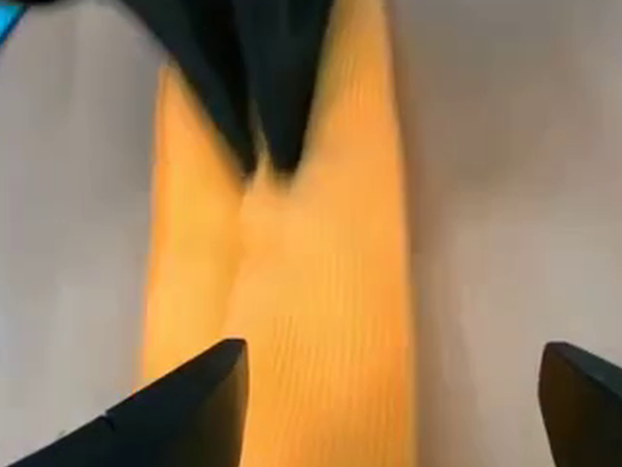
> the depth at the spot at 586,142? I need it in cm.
16.7
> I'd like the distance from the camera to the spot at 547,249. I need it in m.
0.159
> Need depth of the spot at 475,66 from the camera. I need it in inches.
7.6
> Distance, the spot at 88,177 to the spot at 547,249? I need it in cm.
17.7
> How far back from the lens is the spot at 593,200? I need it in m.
0.159
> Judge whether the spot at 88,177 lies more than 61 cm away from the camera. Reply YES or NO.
NO.
